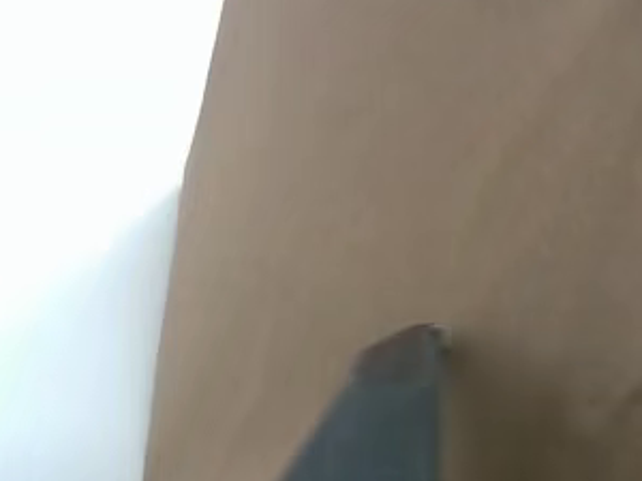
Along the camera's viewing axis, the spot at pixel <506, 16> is 3.8 in out.
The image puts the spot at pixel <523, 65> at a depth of 3.6 in.
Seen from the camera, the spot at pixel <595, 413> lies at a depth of 2.8 in.
